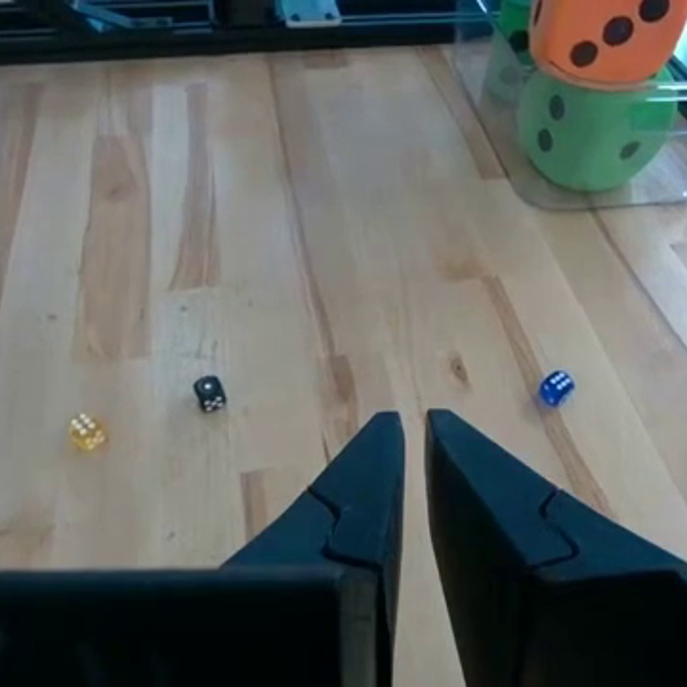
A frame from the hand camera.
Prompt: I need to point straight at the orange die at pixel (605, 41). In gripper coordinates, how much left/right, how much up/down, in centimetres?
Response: 13.1 cm right; 9.4 cm up

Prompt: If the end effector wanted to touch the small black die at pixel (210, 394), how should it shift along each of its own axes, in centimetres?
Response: 9.3 cm left; 8.4 cm down; 19.9 cm forward

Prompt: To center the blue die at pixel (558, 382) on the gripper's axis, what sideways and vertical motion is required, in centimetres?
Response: 9.3 cm right; 8.5 cm down

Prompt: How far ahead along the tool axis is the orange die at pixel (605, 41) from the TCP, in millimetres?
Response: 313 mm

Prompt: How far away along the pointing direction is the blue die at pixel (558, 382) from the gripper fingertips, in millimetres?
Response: 216 mm

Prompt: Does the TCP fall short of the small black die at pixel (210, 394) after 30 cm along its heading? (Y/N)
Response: N

